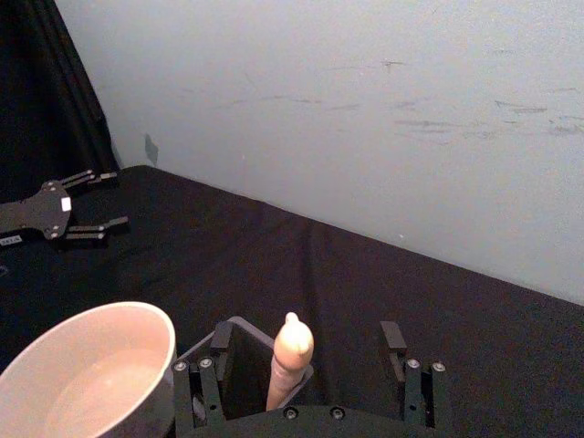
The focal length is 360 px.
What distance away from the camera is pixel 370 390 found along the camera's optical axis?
29.7cm

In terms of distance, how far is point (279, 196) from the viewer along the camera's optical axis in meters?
0.585

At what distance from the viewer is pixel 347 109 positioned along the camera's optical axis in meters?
0.426

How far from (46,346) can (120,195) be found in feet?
1.610

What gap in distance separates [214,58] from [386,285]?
0.413 meters

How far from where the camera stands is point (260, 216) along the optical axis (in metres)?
0.569

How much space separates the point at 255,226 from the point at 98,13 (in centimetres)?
56.5

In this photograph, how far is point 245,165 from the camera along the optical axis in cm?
61.1

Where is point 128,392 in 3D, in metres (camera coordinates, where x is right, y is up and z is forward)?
(-0.138, -0.148, 0.304)

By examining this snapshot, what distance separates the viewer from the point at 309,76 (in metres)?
0.441

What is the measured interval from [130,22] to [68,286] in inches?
19.04

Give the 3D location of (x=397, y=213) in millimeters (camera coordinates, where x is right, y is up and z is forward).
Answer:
(132, 7, 443)

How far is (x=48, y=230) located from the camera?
35.4 centimetres

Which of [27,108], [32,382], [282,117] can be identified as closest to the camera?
[32,382]

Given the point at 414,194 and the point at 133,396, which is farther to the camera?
the point at 414,194

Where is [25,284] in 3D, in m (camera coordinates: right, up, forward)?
(-0.368, -0.090, 0.494)

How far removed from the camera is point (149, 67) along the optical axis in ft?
2.228

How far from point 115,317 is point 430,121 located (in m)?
0.356

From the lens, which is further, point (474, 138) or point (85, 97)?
point (85, 97)

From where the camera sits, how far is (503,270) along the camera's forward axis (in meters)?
0.383

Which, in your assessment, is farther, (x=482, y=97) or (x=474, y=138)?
(x=474, y=138)

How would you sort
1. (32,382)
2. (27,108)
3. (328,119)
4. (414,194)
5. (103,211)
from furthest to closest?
1. (27,108)
2. (103,211)
3. (328,119)
4. (414,194)
5. (32,382)

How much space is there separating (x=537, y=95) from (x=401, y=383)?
0.283 m
